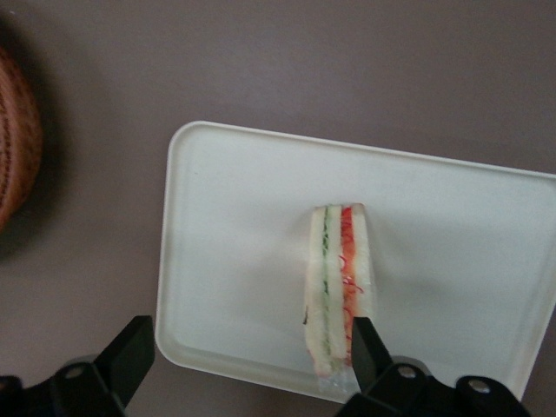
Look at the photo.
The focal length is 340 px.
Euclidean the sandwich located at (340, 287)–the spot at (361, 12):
23.6 centimeters
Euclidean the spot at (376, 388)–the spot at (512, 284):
29.1 centimeters
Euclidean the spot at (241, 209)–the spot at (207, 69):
13.8 centimeters
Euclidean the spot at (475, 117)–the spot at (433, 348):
22.6 centimeters
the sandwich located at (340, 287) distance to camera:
27.2 centimeters
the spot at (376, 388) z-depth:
9.6 centimeters
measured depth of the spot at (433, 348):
33.9 centimeters
